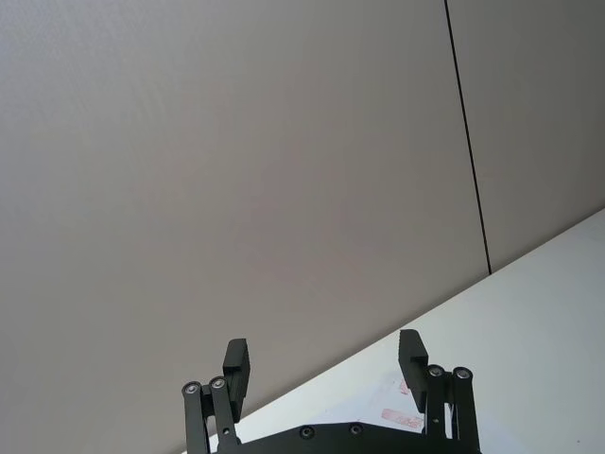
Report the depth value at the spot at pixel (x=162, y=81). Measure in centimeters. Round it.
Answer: I'd estimate 33 centimeters.
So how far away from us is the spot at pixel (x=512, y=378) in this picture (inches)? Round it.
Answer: It's about 14 inches away.
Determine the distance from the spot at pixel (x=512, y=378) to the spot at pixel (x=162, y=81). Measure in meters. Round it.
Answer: ~0.42 meters
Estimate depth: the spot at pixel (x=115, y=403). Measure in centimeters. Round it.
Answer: 35 centimeters or so.
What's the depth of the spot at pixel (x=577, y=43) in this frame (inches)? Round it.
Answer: Approximately 21 inches.
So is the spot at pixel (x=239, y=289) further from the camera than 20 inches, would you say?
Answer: No
